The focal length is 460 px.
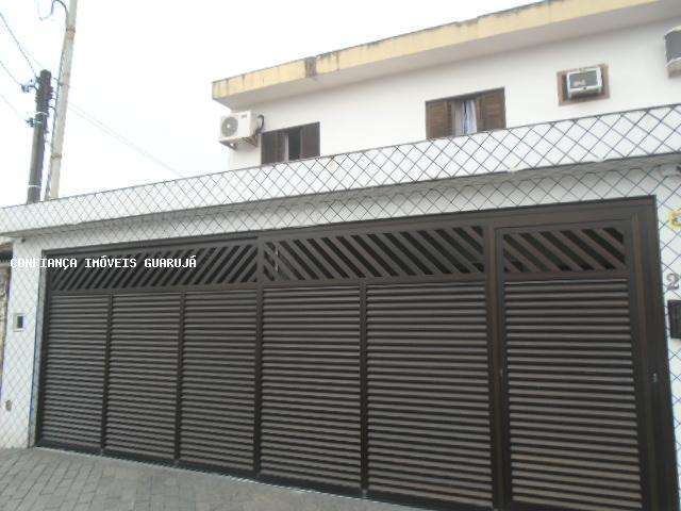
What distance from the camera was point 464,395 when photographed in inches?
168

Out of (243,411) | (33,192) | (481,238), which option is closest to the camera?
(481,238)

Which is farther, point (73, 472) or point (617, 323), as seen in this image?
point (73, 472)

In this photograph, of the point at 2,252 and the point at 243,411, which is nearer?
the point at 243,411

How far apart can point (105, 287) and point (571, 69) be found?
7.66 meters

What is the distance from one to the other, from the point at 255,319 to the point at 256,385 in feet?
2.38

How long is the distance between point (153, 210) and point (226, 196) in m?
1.10

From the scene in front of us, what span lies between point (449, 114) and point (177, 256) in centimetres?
515

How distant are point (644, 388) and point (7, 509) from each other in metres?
5.91

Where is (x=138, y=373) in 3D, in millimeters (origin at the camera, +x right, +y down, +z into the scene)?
(-2551, 1488, 5875)

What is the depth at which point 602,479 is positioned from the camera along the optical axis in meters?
3.71

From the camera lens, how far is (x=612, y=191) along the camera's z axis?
3.89 m

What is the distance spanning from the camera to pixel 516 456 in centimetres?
400

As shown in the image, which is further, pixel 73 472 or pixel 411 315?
pixel 73 472

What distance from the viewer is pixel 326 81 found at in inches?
354

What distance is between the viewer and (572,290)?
4.00 meters

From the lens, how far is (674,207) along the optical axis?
3.69 m

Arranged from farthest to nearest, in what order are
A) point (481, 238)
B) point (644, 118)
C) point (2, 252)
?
point (2, 252)
point (481, 238)
point (644, 118)

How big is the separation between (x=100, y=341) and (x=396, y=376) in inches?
162

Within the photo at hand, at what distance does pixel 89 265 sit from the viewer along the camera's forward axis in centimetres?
646

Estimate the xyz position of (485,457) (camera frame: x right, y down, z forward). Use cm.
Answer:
(128, 178, 410)

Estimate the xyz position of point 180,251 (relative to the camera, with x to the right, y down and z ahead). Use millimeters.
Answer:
(-2025, -47, 5871)

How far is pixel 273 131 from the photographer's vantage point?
31.6 feet
